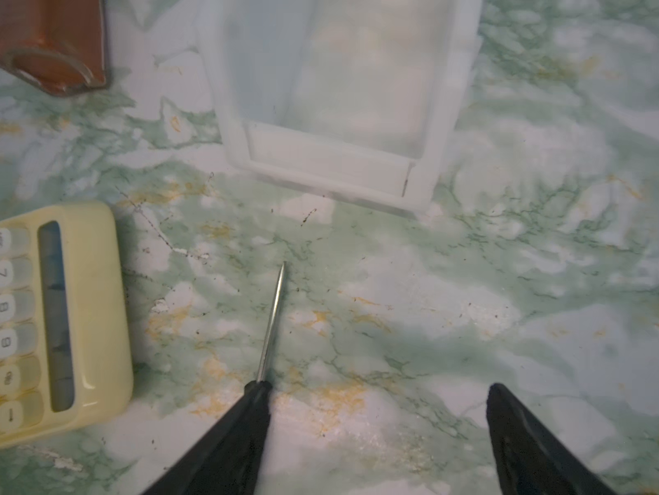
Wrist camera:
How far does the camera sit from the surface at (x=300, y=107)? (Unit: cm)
19.9

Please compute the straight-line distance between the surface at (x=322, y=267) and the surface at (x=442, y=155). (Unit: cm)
9.9

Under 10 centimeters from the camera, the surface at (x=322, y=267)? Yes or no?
No.

